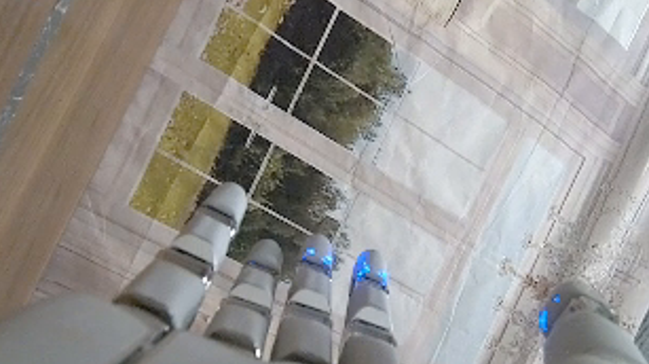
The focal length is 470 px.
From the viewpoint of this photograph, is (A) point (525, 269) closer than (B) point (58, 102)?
No

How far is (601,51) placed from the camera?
2.338 ft

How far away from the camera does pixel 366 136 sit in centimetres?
65.4

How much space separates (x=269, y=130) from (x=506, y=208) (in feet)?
1.18

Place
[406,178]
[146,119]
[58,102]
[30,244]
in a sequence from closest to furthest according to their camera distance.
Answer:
[58,102]
[30,244]
[146,119]
[406,178]

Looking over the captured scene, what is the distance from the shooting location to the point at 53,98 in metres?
0.41

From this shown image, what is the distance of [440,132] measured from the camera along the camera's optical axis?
669 mm

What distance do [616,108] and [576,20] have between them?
141 mm

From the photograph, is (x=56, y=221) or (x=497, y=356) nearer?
(x=56, y=221)

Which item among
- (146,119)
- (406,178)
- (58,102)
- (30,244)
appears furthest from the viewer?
(406,178)

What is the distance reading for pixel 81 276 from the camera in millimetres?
591

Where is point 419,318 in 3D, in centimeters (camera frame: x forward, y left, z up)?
(66.1, -14.1, -18.6)

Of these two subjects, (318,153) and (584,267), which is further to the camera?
(584,267)

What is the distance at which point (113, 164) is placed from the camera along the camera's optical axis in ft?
1.97

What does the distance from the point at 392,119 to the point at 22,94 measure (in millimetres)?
431

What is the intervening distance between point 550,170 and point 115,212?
611mm

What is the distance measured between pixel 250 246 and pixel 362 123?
215 millimetres

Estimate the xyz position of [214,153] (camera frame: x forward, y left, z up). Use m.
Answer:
(0.621, 0.138, 0.030)

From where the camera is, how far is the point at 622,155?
0.72m

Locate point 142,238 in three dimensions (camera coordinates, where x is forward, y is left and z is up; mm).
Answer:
(603, 226, -68)

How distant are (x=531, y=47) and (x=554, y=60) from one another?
0.04 metres

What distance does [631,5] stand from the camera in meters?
0.72

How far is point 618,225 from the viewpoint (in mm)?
707
